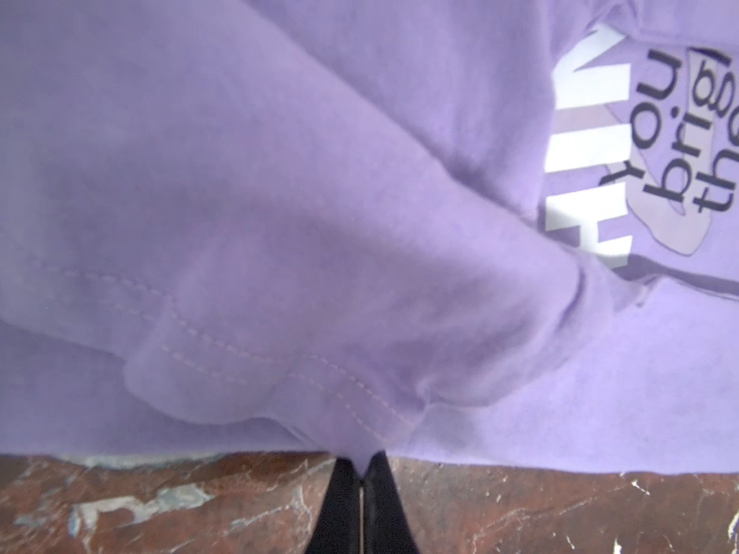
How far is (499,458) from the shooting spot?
100mm

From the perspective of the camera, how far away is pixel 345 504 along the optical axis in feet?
0.220

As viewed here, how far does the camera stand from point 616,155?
0.314ft

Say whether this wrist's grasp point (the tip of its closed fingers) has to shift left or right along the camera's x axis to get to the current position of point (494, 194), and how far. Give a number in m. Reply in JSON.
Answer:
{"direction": "right", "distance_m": 0.036}

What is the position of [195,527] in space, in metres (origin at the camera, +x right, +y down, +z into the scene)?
(-0.049, 0.066, 0.086)

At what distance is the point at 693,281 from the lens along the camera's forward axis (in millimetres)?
109

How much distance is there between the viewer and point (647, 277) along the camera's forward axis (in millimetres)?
106

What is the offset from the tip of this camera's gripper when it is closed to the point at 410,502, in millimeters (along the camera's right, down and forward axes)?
(16, 18, 7)

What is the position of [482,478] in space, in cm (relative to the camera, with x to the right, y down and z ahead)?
(3.8, 6.4, 10.7)

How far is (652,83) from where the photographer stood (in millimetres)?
93

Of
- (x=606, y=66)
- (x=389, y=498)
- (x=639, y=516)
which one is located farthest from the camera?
(x=639, y=516)

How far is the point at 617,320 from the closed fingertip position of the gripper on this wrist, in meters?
0.093

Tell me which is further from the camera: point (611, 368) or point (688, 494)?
point (688, 494)

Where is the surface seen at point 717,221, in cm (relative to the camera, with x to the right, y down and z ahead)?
(11.7, -1.8, 10.7)

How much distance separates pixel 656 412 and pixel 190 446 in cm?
15.3

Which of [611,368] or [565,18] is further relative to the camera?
[611,368]

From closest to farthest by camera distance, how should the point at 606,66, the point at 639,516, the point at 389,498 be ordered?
the point at 389,498 < the point at 606,66 < the point at 639,516

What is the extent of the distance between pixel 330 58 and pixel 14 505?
126 millimetres

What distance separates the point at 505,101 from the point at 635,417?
0.365 ft

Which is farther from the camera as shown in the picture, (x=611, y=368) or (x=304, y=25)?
(x=611, y=368)

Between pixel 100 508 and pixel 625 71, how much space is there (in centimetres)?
18.1

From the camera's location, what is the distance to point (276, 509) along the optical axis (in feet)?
0.297

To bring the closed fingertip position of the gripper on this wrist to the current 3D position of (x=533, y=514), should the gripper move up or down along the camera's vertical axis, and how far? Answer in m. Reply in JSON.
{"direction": "down", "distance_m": 0.031}

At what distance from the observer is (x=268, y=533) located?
9.1 centimetres

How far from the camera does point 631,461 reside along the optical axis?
11.6 cm

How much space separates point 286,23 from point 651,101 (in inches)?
4.13
